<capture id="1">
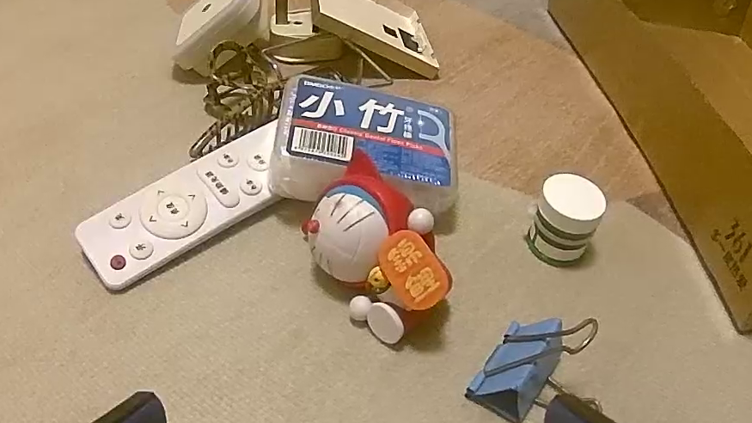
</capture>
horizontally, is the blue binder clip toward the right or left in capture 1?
right
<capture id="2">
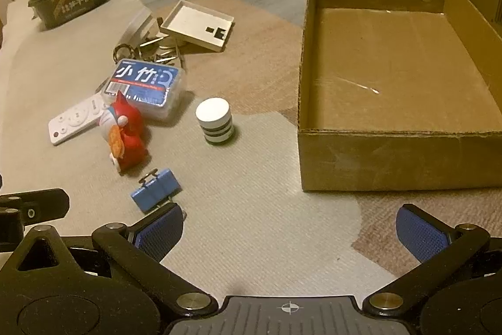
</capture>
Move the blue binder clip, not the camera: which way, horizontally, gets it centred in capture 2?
right
